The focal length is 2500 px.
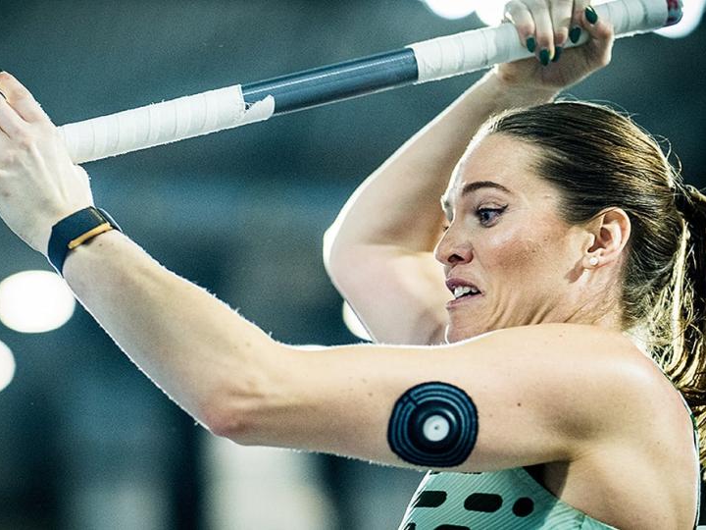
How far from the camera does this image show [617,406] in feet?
11.7

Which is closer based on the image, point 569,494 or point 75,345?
point 569,494

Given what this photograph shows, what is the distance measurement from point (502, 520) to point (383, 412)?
45 centimetres

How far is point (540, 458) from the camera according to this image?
3515 mm

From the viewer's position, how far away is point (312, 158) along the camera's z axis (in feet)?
32.1

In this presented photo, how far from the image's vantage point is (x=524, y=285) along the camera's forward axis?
404cm

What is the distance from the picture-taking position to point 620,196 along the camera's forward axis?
13.7 ft

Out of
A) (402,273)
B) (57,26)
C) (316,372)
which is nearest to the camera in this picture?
(316,372)

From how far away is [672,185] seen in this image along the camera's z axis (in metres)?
4.40

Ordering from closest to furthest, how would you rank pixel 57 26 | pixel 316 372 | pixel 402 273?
1. pixel 316 372
2. pixel 402 273
3. pixel 57 26

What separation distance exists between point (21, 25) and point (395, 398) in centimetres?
553

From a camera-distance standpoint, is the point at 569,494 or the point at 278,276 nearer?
the point at 569,494

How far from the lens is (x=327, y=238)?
5344 mm

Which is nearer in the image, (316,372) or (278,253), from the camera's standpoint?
(316,372)

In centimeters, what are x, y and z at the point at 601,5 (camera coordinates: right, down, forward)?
(47, -49, 472)

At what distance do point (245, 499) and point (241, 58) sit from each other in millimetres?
2170

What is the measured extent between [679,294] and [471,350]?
1096 mm

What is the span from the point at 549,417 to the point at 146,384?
6785 millimetres

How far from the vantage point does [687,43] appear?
32.1ft

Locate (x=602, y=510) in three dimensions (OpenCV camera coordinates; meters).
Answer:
(0.36, 0.35, 3.60)

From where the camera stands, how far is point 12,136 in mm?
3548

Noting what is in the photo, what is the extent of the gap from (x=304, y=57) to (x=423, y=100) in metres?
0.69

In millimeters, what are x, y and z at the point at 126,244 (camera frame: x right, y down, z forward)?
(-305, -27, 3368)
